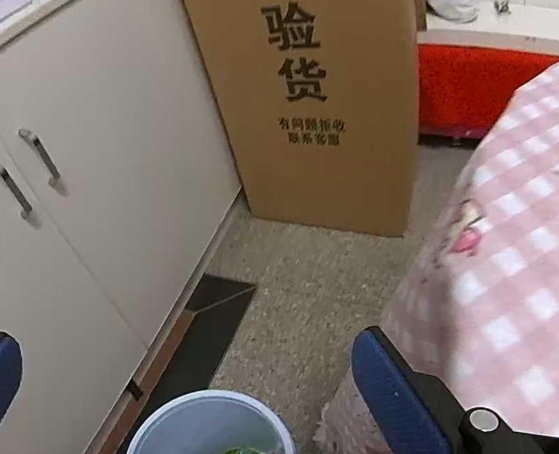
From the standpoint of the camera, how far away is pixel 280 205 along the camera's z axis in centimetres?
114.7

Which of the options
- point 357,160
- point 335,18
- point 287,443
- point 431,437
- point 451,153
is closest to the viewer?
point 431,437

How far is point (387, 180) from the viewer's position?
0.979 m

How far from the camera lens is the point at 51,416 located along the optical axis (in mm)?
621

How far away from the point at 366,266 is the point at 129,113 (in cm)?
65.5

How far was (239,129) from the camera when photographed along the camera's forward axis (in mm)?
998

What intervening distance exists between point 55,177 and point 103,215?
137mm

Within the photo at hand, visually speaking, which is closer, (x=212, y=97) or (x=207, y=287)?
(x=212, y=97)

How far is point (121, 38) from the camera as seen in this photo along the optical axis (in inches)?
26.12

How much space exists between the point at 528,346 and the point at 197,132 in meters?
0.891

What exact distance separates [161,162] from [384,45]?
0.498 meters

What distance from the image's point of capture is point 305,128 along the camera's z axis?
36.94 inches

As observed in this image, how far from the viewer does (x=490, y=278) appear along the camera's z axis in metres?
0.157

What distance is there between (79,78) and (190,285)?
59.4 centimetres

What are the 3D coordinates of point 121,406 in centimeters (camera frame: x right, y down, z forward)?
(-32.2, 39.2, 81.7)

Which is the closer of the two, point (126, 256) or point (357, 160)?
point (126, 256)

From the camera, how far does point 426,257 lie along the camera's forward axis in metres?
0.226

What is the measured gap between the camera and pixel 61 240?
0.609 m

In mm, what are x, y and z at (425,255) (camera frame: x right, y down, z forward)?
(84, 16, 234)

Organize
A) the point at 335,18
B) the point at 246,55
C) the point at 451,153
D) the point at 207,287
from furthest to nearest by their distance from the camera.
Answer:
the point at 451,153 > the point at 207,287 > the point at 246,55 > the point at 335,18

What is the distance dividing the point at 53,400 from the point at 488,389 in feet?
2.350

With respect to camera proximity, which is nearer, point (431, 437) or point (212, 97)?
point (431, 437)

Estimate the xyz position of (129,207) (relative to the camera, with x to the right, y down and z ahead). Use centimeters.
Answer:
(-27.6, -3.5, 75.6)
